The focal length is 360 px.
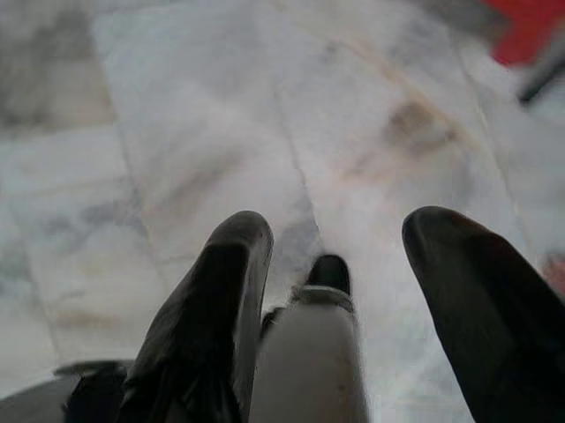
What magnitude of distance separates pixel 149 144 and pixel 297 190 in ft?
1.00

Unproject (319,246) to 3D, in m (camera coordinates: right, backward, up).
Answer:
(0.065, -0.638, -0.067)

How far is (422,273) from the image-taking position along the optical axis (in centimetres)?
9.2

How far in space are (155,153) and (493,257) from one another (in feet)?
2.27

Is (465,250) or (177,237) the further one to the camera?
(177,237)

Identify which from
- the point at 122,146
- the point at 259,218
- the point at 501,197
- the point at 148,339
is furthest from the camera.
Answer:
the point at 122,146

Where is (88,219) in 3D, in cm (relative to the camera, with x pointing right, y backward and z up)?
(-38.8, -71.0, -2.2)

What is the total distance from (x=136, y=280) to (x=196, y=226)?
0.533 ft

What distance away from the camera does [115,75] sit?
2.349 ft

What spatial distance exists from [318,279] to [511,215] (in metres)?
0.34

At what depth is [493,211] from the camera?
23.60 inches

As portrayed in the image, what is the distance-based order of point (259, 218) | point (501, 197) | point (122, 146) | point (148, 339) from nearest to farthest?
point (148, 339) → point (259, 218) → point (501, 197) → point (122, 146)

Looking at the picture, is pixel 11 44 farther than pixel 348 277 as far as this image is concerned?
Yes

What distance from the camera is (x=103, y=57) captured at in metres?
0.73

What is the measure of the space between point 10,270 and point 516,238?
0.98 meters

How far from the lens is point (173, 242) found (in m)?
0.68

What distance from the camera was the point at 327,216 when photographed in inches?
25.08

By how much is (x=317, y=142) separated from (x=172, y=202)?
11.62 inches

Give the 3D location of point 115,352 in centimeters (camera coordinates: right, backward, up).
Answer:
(-33.0, -69.9, -28.3)

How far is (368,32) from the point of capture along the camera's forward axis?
0.63 m

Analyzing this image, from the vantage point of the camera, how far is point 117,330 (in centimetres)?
69.8

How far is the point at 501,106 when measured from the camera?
599 millimetres

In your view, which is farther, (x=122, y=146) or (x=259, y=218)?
(x=122, y=146)
